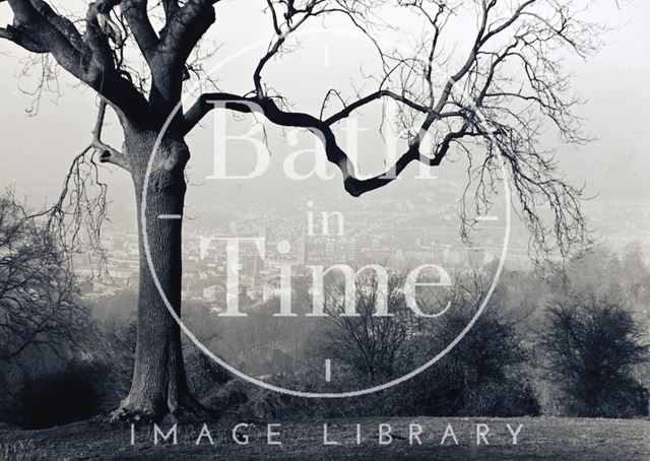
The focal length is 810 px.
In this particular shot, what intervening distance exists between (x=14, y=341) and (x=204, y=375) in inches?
299

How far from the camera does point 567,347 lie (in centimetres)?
3134

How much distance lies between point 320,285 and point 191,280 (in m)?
4.64

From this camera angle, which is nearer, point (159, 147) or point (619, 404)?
point (159, 147)

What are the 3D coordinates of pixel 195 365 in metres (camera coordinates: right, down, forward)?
(-3.92, 4.08, 24.41)

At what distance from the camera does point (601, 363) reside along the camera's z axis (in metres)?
30.4

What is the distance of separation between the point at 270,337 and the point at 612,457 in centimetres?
2534

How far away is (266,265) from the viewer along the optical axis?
24.5 metres

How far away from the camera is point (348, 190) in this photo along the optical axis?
10.8 m

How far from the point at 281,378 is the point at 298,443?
18.2 metres

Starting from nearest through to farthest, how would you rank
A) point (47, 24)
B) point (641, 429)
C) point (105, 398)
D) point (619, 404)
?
1. point (47, 24)
2. point (641, 429)
3. point (105, 398)
4. point (619, 404)

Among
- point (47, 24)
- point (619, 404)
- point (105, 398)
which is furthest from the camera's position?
point (619, 404)

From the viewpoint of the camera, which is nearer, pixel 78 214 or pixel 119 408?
pixel 119 408

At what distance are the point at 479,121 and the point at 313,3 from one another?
8.83 feet

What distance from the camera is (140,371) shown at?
9.52 metres

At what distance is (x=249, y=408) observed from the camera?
20.7 metres

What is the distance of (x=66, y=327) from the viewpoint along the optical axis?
26.8 metres

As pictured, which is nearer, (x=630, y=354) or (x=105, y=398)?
(x=105, y=398)

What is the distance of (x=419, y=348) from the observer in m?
29.4

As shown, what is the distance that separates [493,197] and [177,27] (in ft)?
16.2

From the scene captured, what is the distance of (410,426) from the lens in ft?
33.5

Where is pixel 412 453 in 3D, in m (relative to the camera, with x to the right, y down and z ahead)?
(0.92, 2.33, 8.43)

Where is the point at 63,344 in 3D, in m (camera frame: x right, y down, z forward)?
(-9.07, 3.96, 27.95)
